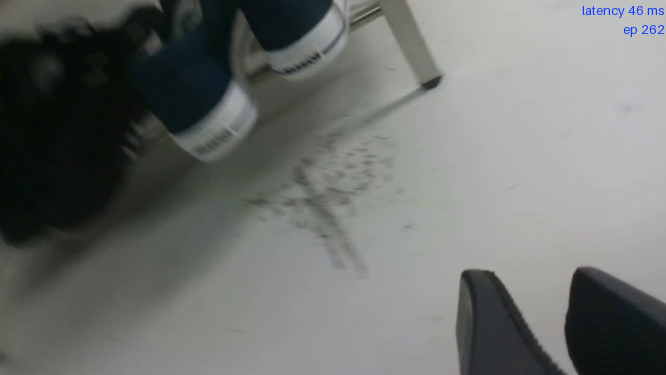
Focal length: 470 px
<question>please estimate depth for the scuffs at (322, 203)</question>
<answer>roughly 38.5 cm</answer>
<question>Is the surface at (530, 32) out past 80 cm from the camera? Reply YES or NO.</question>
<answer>NO</answer>
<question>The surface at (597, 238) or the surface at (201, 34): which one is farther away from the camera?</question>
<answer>the surface at (201, 34)</answer>
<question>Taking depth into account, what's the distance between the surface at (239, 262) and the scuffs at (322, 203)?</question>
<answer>roughly 8.9 cm</answer>
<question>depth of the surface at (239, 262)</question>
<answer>roughly 40.1 cm</answer>
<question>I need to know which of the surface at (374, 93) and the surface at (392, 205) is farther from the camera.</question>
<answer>the surface at (374, 93)</answer>
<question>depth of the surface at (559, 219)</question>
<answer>roughly 26.6 cm</answer>
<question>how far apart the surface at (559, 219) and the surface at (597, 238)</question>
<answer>roughly 2.4 cm</answer>
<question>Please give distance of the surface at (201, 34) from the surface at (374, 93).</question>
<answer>roughly 16.7 cm</answer>
